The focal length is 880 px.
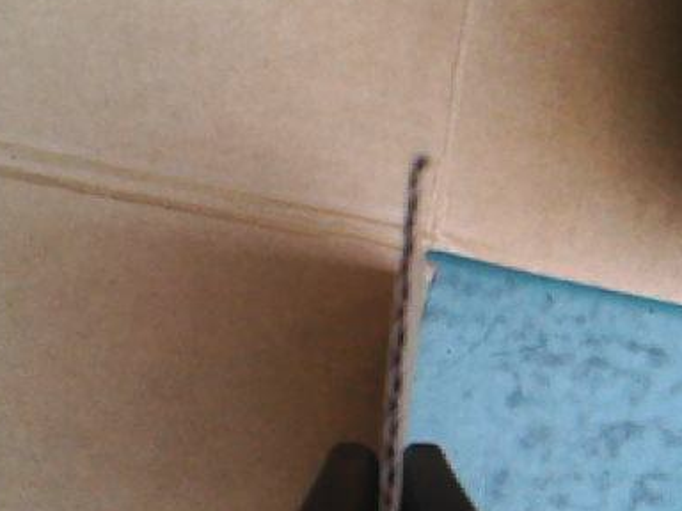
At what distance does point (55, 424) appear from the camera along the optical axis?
165mm

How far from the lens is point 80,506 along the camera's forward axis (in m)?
0.17

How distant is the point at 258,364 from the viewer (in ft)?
0.57

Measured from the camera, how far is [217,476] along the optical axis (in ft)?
0.56

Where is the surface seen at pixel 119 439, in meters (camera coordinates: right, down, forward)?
(-0.042, 0.035, 0.168)

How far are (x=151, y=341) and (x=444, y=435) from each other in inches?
2.48

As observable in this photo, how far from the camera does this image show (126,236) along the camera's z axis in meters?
0.17

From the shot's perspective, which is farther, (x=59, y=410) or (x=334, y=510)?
(x=59, y=410)

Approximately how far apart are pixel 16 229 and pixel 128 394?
3.7 cm

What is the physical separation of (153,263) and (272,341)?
0.090 feet

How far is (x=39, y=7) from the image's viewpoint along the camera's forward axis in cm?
16.4

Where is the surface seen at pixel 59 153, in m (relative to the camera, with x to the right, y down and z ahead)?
(-0.052, -0.019, 0.165)

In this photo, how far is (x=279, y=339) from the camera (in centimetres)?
17.4

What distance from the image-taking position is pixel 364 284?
178 millimetres

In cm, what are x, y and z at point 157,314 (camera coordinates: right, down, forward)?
(-3.5, 1.1, 16.9)

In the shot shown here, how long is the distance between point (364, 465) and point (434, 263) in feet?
0.26

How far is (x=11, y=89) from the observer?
16.3 cm

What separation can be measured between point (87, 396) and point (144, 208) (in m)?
0.04

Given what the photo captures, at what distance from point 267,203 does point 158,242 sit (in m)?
0.02

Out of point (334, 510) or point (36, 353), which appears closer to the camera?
point (334, 510)
